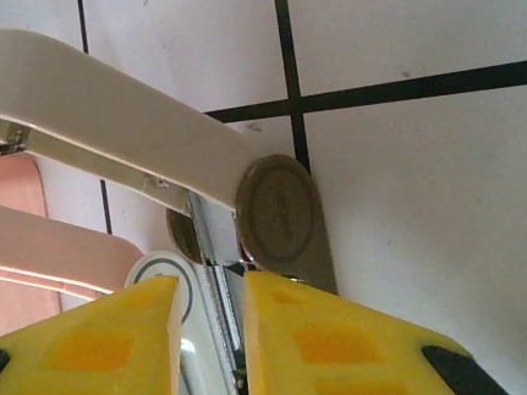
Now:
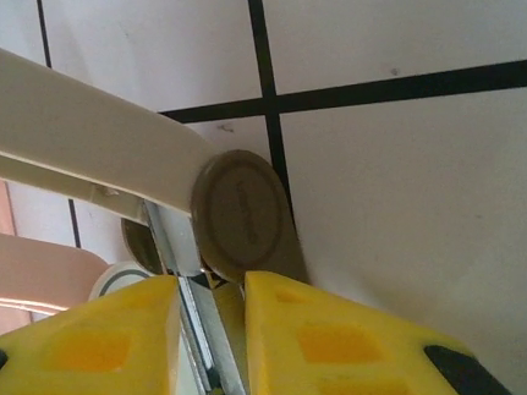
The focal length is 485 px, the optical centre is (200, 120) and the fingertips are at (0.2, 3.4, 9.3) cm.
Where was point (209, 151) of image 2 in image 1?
[253, 153]
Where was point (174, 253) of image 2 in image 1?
[212, 244]
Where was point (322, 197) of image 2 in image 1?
[341, 189]
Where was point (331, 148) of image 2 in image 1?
[350, 144]
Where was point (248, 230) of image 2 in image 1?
[284, 227]
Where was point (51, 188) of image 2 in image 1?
[113, 178]
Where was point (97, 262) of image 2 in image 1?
[132, 250]
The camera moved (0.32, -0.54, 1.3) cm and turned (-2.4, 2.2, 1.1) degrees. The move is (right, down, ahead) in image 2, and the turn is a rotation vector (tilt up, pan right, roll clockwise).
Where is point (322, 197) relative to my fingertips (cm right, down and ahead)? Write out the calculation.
In image 1: (341, 189)
Lens distortion: small
Corrected for the turn = (341, 189) rotated by (2.4, -2.2, -1.1) degrees = (321, 165)
Shift in y = 165 - 197 = -32 px
Pixels from centre = 165 - 120 = 45 px
Depth = (focal length * move down - pixels from centre * move ahead) / shift = (485 * (-0.54) - 45 * 1.3) / (-32) = (-261.9 - 58.5) / (-32) = -320.4 / (-32) = 10.0 cm
Right of the camera = (x - centre x) * depth / focal length = (322 - 200) * 10.0 / 485 = 2.5 cm
Down from the camera = (y - centre y) * depth / focal length = (197 - 120) * 10.0 / 485 = 1.6 cm
From the fingertips = (right, down, depth) - fingertips = (2.5, 1.6, 10.0) - (0.2, 3.4, 9.3) = (2.3, -1.8, 0.7) cm
Between the fingers? maybe
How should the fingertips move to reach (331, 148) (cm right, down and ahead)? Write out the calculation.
In image 1: (350, 144)
Lens distortion: small
Corrected for the turn = (350, 144) rotated by (2.4, -2.2, -1.1) degrees = (330, 121)
Shift in y = 121 - 148 = -27 px
Pixels from centre = 121 - 120 = 1 px
Depth = (focal length * move down - pixels from centre * move ahead) / shift = (485 * (-0.54) - 1 * 1.3) / (-27) = (-261.9 - 1.3) / (-27) = -263.2 / (-27) = 9.7 cm
Right of the camera = (x - centre x) * depth / focal length = (331 - 200) * 9.7 / 485 = 2.6 cm
Down from the camera = (y - centre y) * depth / focal length = (148 - 120) * 9.7 / 485 = 0.6 cm
From the fingertips = (right, down, depth) - fingertips = (2.6, 0.6, 9.7) - (0.2, 3.4, 9.3) = (2.4, -2.8, 0.4) cm
Between the fingers? no
